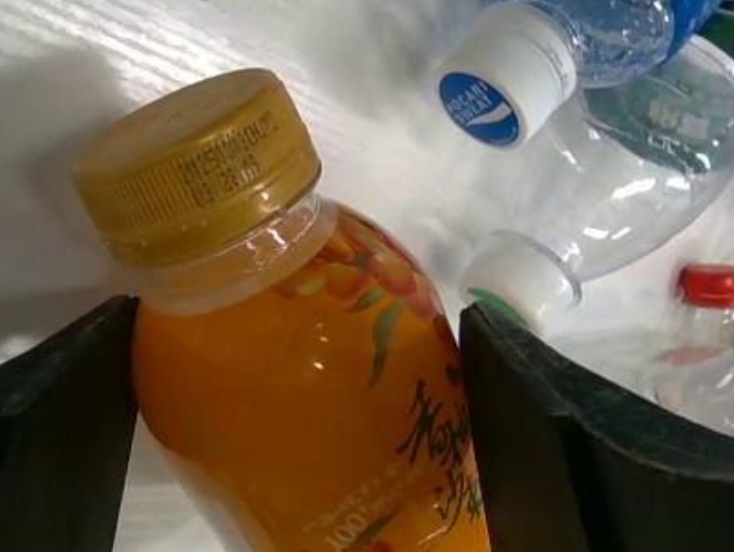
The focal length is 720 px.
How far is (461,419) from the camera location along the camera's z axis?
0.134 metres

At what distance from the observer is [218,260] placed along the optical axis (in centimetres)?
11.3

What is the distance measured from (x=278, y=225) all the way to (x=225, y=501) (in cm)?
4.8

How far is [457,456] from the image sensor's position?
5.20 inches

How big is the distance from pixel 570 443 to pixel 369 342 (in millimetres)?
40

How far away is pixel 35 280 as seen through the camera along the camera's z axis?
0.481 feet

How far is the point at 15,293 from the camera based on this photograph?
0.144 metres

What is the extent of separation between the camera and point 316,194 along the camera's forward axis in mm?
127

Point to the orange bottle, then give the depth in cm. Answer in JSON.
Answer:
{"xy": [311, 465], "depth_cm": 11.6}

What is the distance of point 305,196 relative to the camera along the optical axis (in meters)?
0.119

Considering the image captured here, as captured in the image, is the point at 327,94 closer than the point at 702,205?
Yes

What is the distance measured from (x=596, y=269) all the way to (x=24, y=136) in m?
0.165

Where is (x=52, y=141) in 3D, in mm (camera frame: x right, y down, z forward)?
(-64, -27, 140)

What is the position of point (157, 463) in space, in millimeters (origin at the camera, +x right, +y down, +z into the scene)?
(-54, 48, 184)

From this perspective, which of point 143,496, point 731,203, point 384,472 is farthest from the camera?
point 731,203

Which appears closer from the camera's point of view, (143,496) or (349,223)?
(349,223)

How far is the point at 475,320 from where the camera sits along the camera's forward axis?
13.6 cm

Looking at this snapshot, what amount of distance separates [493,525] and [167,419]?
0.192 feet
